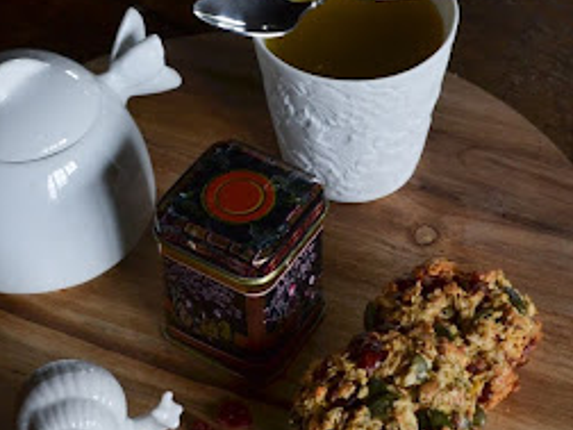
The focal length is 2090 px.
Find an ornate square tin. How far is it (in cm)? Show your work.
Position in the image: (242, 258)
Edge pixels: (235, 142), (246, 374)
Size in pixels = sqrt((246 - 235)**2 + (374 - 142)**2) = 232 px
Physical size ~ 7.9 cm
Distance from the camera = focal length * physical size / size in pixels = 2090 * 7.9 / 232 = 71.2 cm
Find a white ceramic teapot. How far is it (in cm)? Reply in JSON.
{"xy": [37, 167], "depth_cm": 72.2}
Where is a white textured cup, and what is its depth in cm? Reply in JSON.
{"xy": [355, 110], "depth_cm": 74.0}
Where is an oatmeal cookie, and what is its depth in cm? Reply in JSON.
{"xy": [387, 426], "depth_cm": 67.8}
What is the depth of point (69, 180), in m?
0.729
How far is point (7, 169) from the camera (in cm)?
72.2
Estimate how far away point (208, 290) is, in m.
0.715
